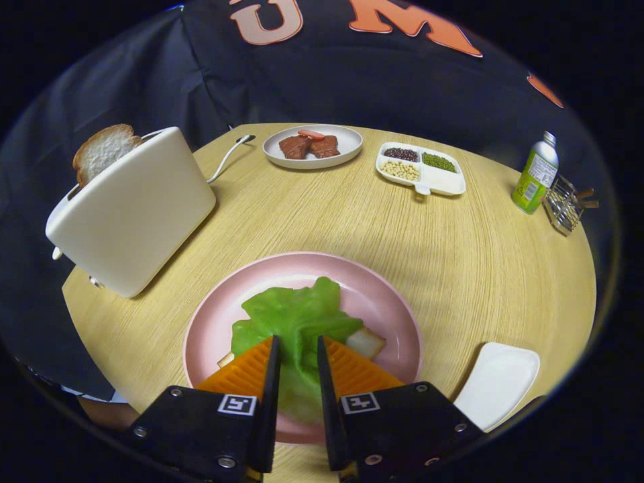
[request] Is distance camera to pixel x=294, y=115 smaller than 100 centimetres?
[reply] yes
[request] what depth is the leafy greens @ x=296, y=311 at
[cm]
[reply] 15.5
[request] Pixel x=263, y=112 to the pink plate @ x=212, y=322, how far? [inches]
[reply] 35.9
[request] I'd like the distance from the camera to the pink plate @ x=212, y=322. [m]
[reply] 0.175
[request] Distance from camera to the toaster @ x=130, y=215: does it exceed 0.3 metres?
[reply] no
